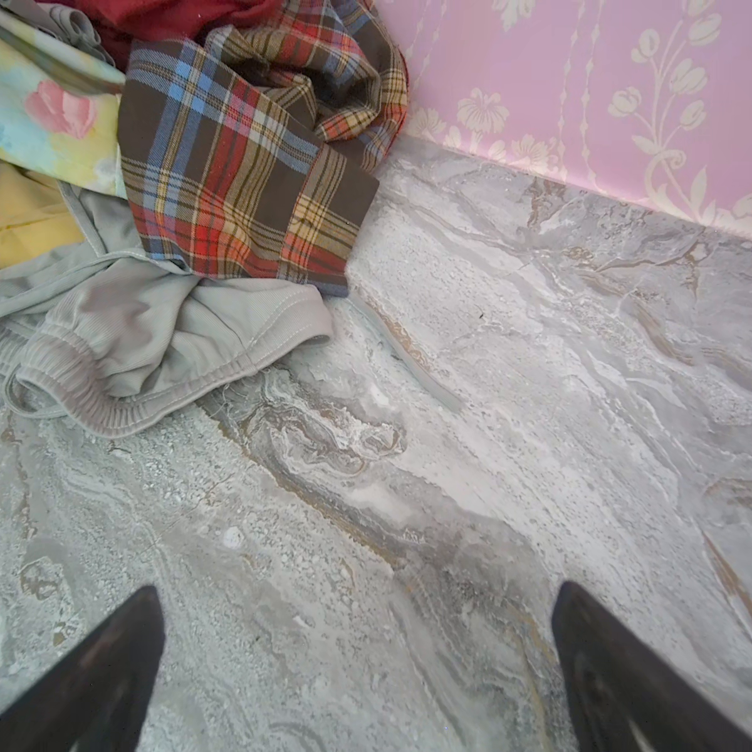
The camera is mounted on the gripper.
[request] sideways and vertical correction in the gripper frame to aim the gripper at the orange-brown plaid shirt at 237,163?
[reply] left by 7.3 cm; up by 7.4 cm
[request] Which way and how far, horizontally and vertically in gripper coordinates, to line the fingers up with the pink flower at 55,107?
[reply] left by 16.9 cm; up by 10.3 cm
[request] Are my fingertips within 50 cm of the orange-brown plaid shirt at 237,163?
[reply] yes
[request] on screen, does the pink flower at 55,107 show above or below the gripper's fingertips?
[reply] above
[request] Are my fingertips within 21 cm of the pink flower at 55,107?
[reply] no
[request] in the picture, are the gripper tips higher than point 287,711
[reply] yes
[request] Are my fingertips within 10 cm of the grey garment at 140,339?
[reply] no
